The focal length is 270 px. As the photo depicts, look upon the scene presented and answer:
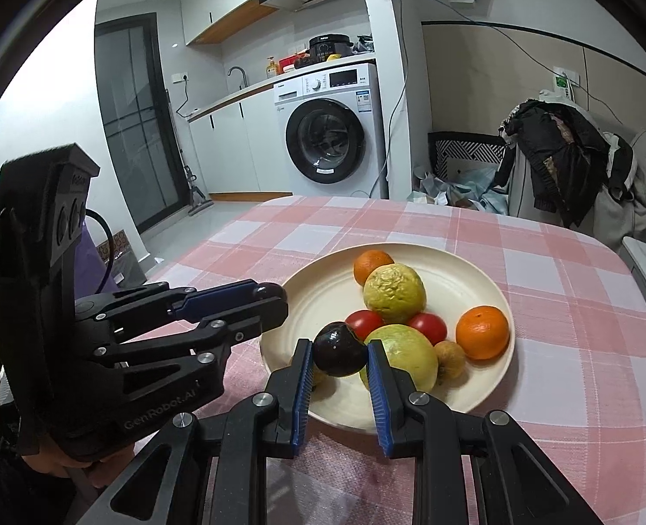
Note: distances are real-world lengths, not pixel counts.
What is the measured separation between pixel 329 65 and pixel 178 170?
1.889m

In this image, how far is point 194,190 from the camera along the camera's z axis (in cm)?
250.9

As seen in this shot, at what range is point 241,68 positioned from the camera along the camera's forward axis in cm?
214.7

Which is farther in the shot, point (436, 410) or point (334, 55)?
point (334, 55)

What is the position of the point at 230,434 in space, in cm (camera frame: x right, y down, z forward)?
(-2.7, 4.7, 6.1)

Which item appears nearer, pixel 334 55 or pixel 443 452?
pixel 443 452

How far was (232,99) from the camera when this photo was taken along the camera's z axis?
1.778m

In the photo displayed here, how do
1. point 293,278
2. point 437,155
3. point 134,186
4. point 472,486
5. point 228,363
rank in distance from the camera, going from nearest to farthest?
point 472,486, point 228,363, point 293,278, point 437,155, point 134,186

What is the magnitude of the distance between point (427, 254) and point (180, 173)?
9.087 feet

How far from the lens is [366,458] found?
12.4 cm

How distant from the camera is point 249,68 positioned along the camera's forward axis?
2.118 metres

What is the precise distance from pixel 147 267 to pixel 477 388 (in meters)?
1.782

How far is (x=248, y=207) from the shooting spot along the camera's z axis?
2193 mm

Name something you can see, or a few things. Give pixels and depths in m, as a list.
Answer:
- sink tap [244, 78]: 2.187 m
- dark plum [339, 349]: 0.107 m

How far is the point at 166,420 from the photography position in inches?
2.86

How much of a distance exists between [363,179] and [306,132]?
46.1 cm

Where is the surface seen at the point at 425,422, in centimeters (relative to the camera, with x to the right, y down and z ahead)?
(3.0, 4.6, 6.4)

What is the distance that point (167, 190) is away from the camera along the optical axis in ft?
7.426
